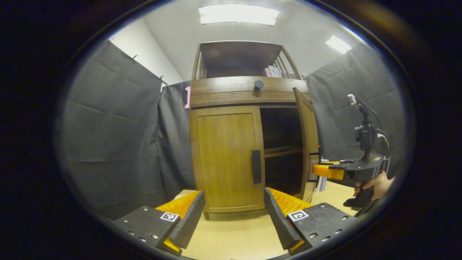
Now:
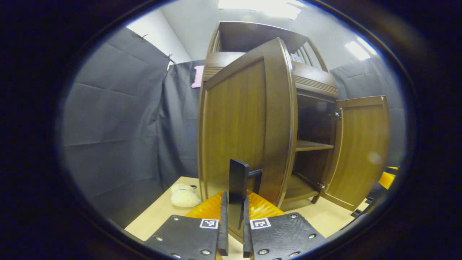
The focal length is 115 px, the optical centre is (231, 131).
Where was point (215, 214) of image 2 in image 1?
on the gripper
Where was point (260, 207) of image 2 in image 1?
on the gripper
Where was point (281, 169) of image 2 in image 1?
moved
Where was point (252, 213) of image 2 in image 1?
on the gripper
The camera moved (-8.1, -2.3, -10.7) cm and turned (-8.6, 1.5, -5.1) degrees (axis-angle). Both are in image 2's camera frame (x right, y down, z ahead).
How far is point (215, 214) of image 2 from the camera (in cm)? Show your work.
Same point in image 1: it moves with the camera, so can't triangulate
Depth ≈ 7.3 cm
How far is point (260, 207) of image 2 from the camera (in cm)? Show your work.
Same point in image 1: it moves with the camera, so can't triangulate
Depth ≈ 8.4 cm
